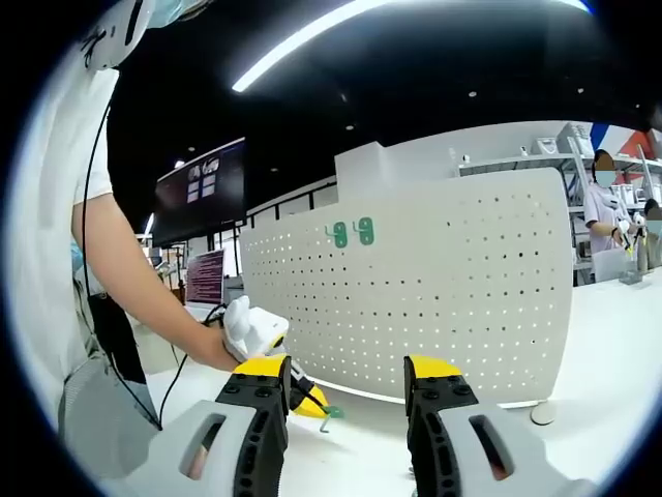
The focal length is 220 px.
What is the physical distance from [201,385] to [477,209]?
666mm

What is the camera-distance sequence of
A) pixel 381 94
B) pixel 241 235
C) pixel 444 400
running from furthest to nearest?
pixel 381 94 → pixel 241 235 → pixel 444 400

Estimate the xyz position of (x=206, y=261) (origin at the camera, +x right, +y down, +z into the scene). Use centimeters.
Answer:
(-59.3, 3.0, 81.6)

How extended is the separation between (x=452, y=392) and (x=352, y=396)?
38.2 centimetres

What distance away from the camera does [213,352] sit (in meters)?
0.239

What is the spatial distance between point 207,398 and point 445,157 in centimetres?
307.1

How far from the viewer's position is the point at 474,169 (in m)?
1.863

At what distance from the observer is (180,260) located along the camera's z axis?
119.48 inches

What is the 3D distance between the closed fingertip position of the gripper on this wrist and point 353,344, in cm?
27.3

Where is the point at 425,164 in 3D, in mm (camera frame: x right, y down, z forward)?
(1084, -1192, 2577)

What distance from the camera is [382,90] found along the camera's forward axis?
6.201 ft

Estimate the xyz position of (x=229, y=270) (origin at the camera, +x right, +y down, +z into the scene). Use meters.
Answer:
(-2.898, 0.412, 5.018)

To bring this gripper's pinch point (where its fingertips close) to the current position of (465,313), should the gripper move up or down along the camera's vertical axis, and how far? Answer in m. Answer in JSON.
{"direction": "down", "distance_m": 0.029}

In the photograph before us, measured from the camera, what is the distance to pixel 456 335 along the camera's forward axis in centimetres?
27.8

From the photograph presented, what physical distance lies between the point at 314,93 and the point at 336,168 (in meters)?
1.332

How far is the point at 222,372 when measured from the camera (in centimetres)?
46.8

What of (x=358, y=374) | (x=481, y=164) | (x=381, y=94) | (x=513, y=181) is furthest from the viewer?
(x=381, y=94)

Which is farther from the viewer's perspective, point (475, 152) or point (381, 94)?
point (475, 152)

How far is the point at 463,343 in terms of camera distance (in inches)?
10.69

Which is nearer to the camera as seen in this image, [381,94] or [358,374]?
[358,374]

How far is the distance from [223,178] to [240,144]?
14.6 centimetres

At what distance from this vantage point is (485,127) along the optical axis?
205.6 centimetres

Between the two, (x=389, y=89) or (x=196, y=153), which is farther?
(x=196, y=153)

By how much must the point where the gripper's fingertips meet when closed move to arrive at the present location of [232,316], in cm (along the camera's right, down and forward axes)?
(-14.1, 1.7, 9.7)

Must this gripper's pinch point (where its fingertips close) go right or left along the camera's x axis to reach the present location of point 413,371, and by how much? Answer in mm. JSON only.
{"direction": "right", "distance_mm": 22}

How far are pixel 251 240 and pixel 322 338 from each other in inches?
11.92

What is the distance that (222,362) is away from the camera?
24.2 centimetres
